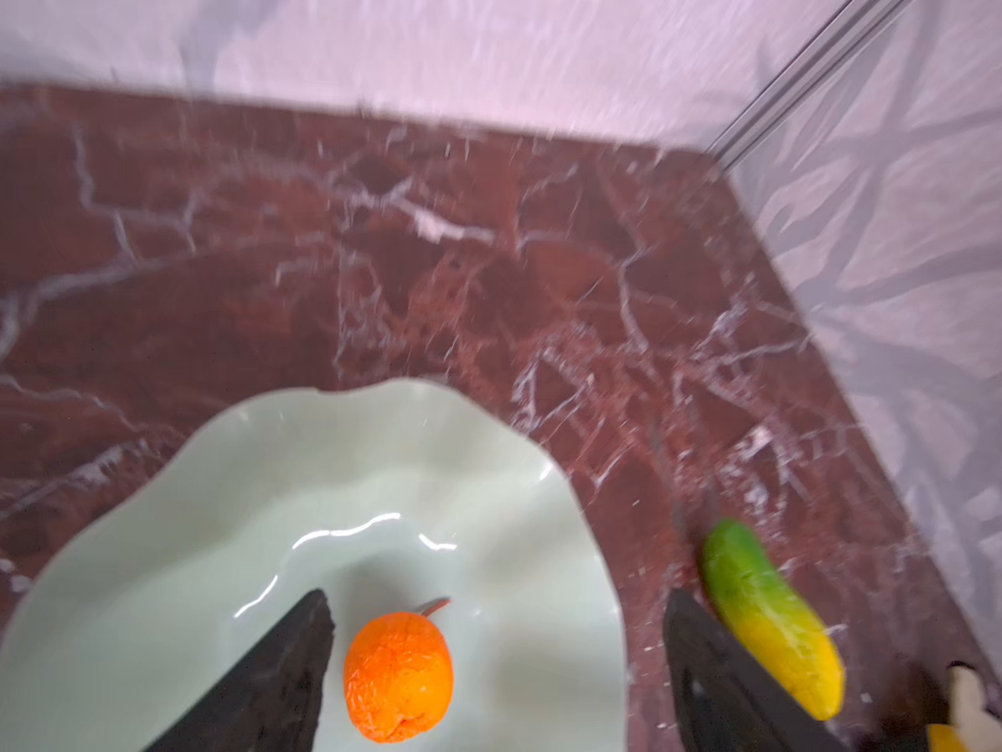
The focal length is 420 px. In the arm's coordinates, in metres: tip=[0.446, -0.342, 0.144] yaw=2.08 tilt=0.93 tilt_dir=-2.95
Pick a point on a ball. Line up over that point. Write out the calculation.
Ball: at (399, 677)
Going straight down, the gripper lands at: (382, 588)
Error right in the image ≈ 0.003 m
Error up in the image ≈ -0.029 m
Image right, in the arm's axes = (cos(yaw), sin(yaw)) = (cos(2.08), sin(2.08)) = (-0.487, 0.873)
Image up, in the arm's axes = (-sin(yaw), cos(yaw)) = (-0.873, -0.487)
Move = error right · image right + error up · image up = 0.003 · (-0.487, 0.873) + (-0.029) · (-0.873, -0.487) = (0.024, 0.017) m
Target = tip + move = (0.446, -0.342) + (0.024, 0.017) = (0.470, -0.325) m
Distance to move = √(0.024² + 0.017²) = 0.029 m
Already lined up (within 0.02 m)? 0.029 ≥ 0.02, so no
